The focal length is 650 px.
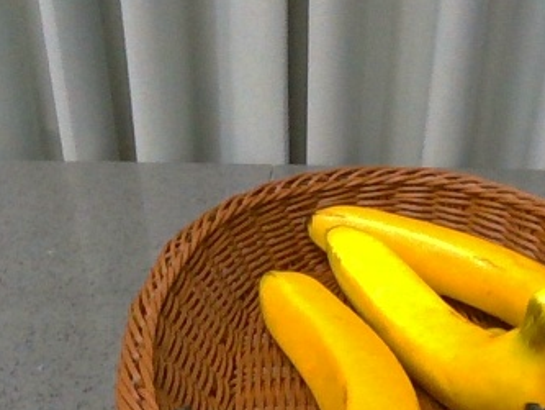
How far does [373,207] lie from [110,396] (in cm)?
21.8

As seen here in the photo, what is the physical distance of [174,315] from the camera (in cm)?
32.3

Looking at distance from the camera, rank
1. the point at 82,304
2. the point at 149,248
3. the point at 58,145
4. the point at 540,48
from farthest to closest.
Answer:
the point at 58,145 > the point at 540,48 > the point at 149,248 > the point at 82,304

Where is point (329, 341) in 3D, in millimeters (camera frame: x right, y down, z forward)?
(27, 65, 307)

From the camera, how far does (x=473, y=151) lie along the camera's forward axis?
69.3cm

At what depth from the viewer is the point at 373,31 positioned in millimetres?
645

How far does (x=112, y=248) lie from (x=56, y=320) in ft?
0.328

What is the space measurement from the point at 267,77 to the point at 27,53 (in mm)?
245

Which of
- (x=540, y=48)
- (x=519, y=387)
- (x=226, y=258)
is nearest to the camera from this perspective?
(x=519, y=387)

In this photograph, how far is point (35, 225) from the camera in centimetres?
53.9

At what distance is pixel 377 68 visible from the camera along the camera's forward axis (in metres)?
0.662

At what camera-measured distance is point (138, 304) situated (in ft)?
1.019

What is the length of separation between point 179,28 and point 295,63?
0.379 ft

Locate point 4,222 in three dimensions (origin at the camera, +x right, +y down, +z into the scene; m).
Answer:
(-0.222, 0.015, 0.543)

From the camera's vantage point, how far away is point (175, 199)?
1.930 feet

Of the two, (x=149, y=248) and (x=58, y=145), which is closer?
(x=149, y=248)

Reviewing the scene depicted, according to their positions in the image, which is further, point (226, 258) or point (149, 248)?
point (149, 248)

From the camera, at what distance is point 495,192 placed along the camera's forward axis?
42.6 centimetres

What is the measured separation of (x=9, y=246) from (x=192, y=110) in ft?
0.831

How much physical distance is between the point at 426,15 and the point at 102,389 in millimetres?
463

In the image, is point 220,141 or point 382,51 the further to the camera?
point 220,141

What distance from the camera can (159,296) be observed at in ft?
1.037

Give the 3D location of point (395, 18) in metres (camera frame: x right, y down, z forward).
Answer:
(0.117, -0.176, 0.642)
